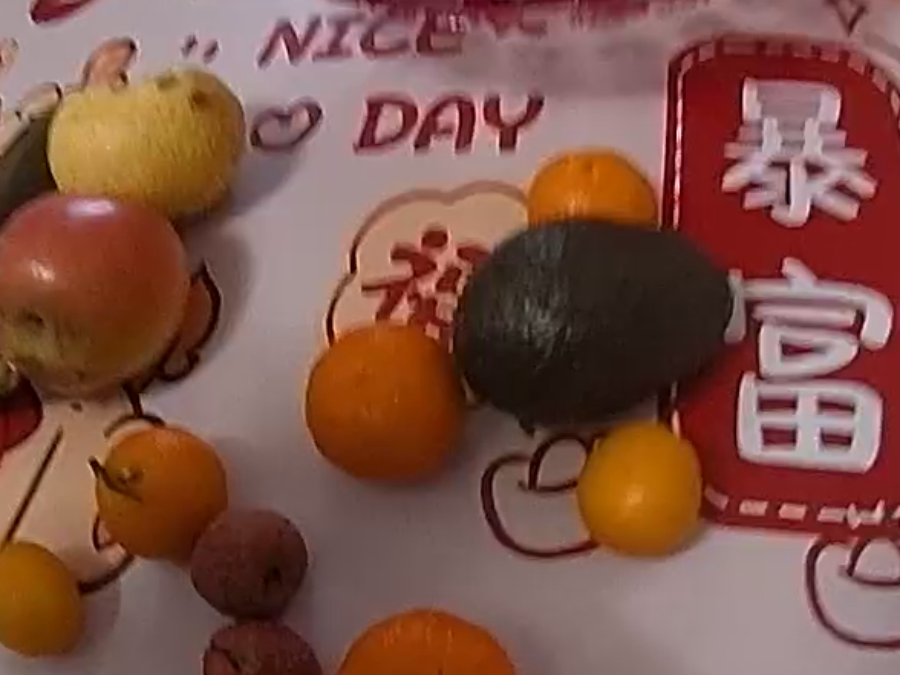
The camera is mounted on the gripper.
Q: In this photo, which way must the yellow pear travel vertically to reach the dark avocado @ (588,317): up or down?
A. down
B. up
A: A. down
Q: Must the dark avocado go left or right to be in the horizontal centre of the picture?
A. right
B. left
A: B. left
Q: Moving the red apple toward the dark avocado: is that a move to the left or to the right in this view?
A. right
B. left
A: A. right
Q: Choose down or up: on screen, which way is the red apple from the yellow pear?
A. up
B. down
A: B. down
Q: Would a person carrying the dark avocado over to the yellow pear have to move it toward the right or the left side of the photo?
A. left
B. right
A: A. left
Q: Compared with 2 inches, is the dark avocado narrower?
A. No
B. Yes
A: A. No
